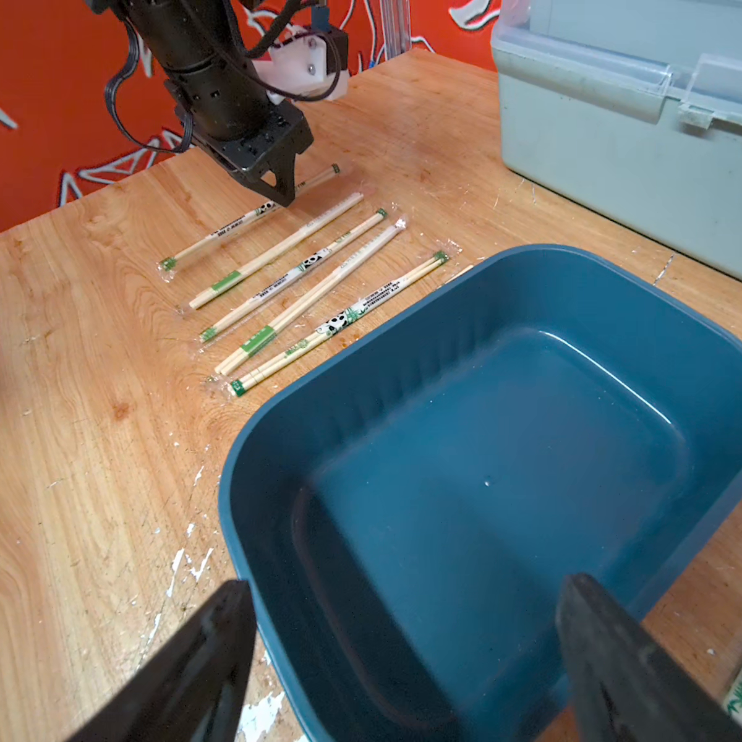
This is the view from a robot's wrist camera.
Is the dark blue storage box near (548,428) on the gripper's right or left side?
right
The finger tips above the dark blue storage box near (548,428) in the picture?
no
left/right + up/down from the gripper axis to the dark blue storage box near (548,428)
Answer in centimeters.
right 8.6 cm, then down 6.1 cm
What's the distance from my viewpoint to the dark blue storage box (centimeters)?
approx. 25.7 cm
